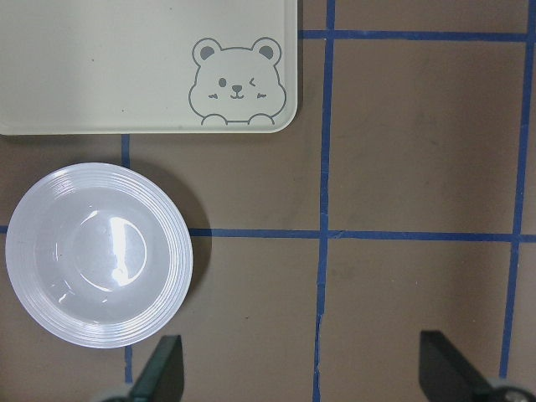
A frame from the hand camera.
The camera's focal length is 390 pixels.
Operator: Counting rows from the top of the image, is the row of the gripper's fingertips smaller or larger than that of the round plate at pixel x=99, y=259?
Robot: larger
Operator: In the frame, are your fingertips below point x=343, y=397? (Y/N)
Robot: N
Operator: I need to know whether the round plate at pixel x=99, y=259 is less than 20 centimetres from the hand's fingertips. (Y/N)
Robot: N
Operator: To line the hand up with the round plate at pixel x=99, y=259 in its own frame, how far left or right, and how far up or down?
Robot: 22.7 centimetres left, 4.5 centimetres down
